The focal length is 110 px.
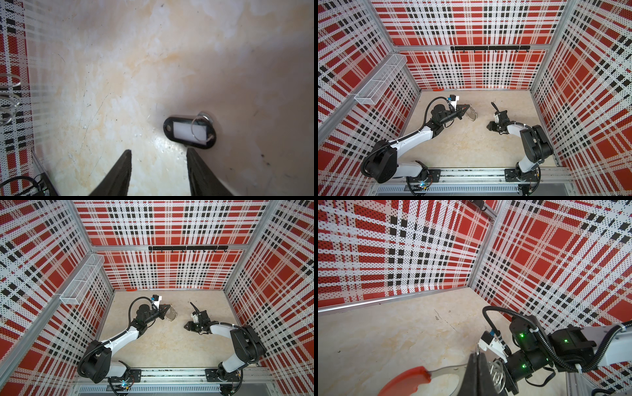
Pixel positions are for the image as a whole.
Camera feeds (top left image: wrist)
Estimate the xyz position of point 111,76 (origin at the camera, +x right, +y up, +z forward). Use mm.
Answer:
(-69, 26, 159)

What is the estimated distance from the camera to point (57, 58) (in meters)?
0.27

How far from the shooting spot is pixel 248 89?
0.249ft

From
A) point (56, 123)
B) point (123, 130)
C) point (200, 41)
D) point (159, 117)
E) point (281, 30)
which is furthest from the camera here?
point (56, 123)

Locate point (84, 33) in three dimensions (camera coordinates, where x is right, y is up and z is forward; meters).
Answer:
(-0.131, 0.103, 0.193)

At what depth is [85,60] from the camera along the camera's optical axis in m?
0.20

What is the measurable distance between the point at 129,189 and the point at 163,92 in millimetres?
140

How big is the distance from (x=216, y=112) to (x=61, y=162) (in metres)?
0.42

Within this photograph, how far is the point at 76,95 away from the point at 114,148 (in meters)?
0.14

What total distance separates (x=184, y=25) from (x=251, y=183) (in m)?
0.13

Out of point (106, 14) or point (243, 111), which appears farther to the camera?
point (106, 14)

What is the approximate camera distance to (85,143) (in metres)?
0.22

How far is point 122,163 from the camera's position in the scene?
3.18 inches

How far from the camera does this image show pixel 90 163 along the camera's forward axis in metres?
0.21

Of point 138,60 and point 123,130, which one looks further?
point 123,130

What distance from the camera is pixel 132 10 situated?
0.13m

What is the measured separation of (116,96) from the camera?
0.16 meters
